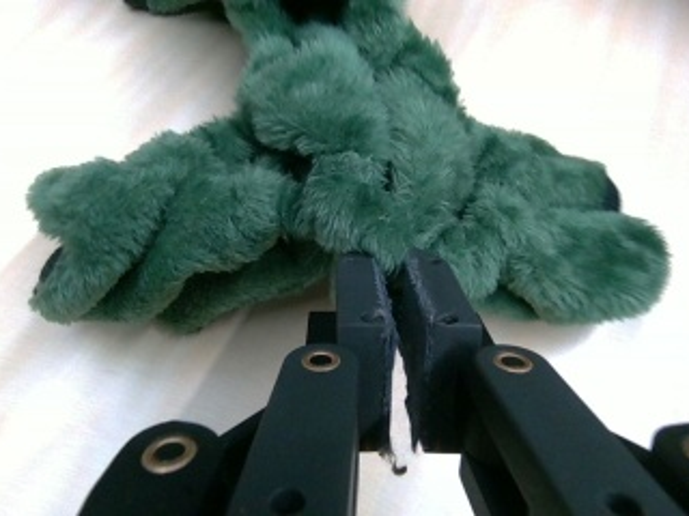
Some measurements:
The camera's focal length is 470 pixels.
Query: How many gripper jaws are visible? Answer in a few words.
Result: Two jaws
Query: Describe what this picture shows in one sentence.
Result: A black two-jawed gripper is positioned at a fuzzy dark green plush item lying on a white surface.
Query: Distance of the spot at x=164, y=194 relative to the point at pixel x=364, y=183, in m?
Result: 0.045 m
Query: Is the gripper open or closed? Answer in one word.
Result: Closed
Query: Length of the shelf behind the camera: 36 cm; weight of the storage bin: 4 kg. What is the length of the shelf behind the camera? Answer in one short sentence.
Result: The shelf is 36 cm long.
